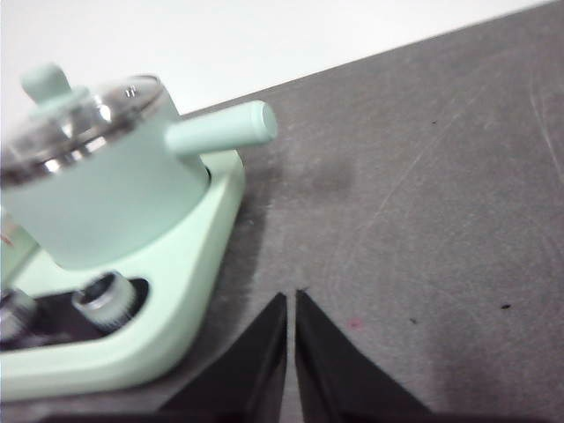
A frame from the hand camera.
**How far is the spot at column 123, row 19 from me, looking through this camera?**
The depth is 668 millimeters.

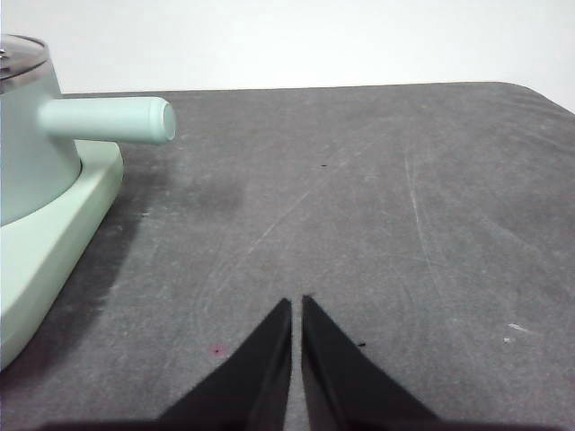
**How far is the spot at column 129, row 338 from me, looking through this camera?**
The depth is 257 millimeters.

